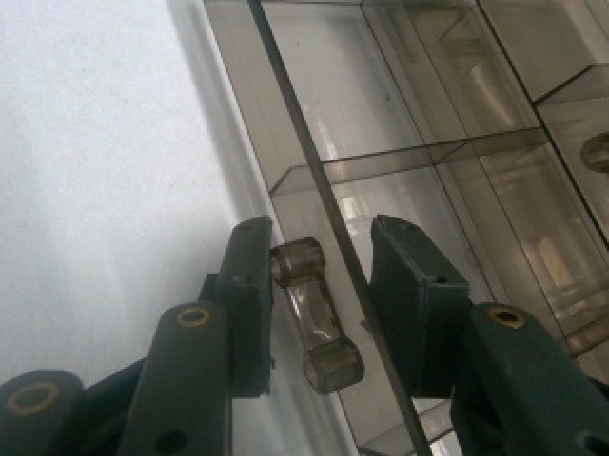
- pixel column 275, row 394 z distance from camera (mm): 110
- camera-to-pixel column 37, row 333 distance (mm): 94
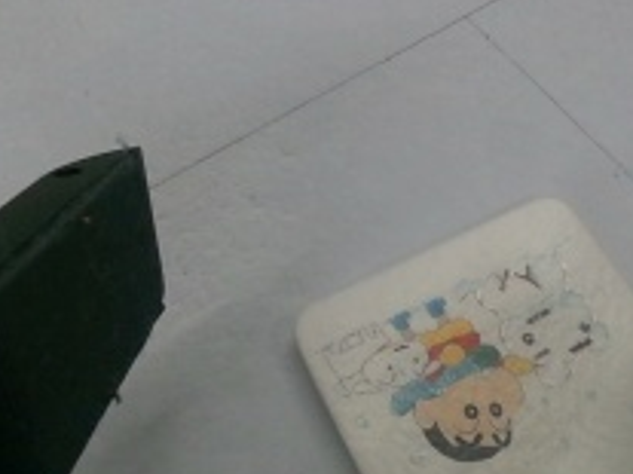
- pixel column 610, row 334 z distance from camera (mm): 112
- camera-to-pixel column 90, row 472 distance (mm): 113
